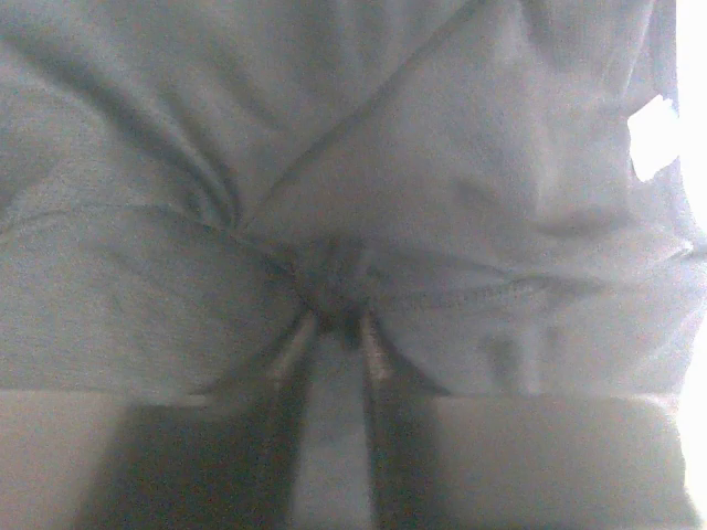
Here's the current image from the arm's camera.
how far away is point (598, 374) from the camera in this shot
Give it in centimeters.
Around 21.6 centimeters

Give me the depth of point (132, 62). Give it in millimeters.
Around 115 millimeters

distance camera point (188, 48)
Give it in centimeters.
Around 11.9 centimeters

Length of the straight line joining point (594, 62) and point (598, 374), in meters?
Around 0.146 meters

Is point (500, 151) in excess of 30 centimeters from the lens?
No

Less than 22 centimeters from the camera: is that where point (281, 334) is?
Yes

